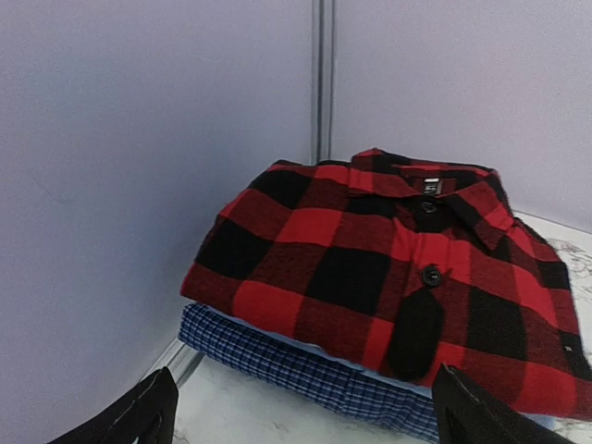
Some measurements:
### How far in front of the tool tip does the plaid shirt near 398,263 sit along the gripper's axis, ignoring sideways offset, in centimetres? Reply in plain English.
Projected onto the approach axis, the distance from the fingertips to the plaid shirt near 398,263 comes to 8.1 centimetres.

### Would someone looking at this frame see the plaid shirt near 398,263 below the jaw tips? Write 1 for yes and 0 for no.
0.

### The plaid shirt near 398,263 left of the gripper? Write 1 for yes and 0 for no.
0

